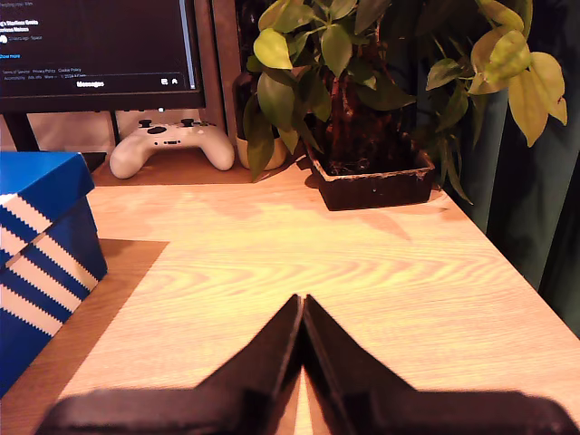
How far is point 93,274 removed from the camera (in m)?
0.35

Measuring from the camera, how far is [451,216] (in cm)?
43.6

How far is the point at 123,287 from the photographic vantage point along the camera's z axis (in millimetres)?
354

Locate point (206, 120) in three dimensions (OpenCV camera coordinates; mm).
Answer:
(-119, -129, 550)

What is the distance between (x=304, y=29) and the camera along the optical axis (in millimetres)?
380

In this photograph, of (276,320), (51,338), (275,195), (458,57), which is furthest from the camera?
(275,195)

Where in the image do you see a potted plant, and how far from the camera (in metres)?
[362,109], 0.471 metres

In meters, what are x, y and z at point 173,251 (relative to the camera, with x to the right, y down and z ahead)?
(-0.117, 0.033, 0.397)

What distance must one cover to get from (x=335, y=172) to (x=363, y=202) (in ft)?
0.19

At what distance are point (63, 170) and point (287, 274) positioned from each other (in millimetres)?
191

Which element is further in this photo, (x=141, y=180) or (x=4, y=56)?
(x=141, y=180)

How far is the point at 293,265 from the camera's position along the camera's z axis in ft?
1.22

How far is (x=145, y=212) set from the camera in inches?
18.25

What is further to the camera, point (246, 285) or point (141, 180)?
point (141, 180)

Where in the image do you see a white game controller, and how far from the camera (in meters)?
(172, 145), 0.557 meters

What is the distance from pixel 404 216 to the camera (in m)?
0.44

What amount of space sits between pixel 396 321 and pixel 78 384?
224 millimetres

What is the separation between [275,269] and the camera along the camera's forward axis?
368 mm

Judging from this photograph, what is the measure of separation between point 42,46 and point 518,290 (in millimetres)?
487
